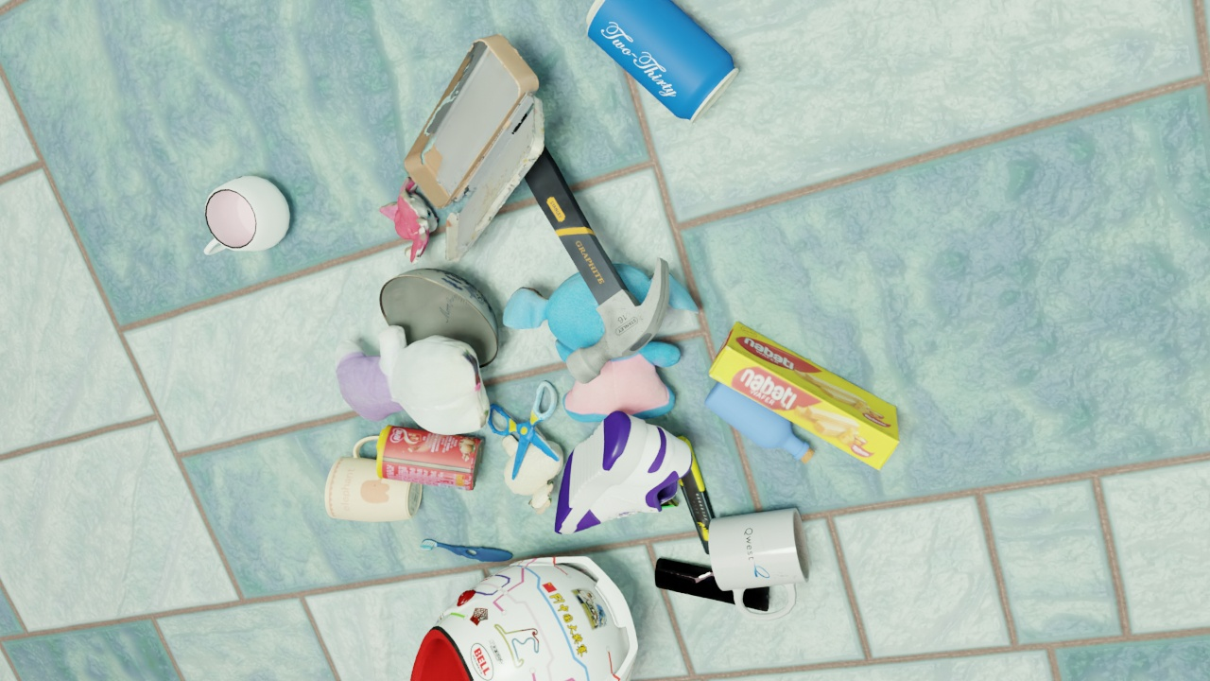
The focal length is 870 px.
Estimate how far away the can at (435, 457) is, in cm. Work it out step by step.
Edges: (376, 449), (477, 463)
True span ≈ 12.7 cm
Span in the image = √((477 - 376)² + (463 - 449)²) = 102 px
Depth = focal length × true span / span in the image = 870 × 12.7 / 102 = 108.3 cm
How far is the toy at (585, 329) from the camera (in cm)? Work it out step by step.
Edges: (503, 308), (698, 309)
True span ≈ 21.7 cm
Span in the image = √((698 - 503)² + (309 - 308)²) = 195 px
Depth = focal length × true span / span in the image = 870 × 21.7 / 195 = 96.8 cm
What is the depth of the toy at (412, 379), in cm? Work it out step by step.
Edges: (335, 369), (489, 400)
True span ≈ 18.6 cm
Span in the image = √((489 - 335)² + (400 - 369)²) = 157 px
Depth = focal length × true span / span in the image = 870 × 18.6 / 157 = 103.1 cm
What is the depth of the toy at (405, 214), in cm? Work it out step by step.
Edges: (408, 177), (413, 262)
True span ≈ 10.0 cm
Span in the image = √((413 - 408)² + (262 - 177)²) = 85 px
Depth = focal length × true span / span in the image = 870 × 10.0 / 85 = 102.4 cm
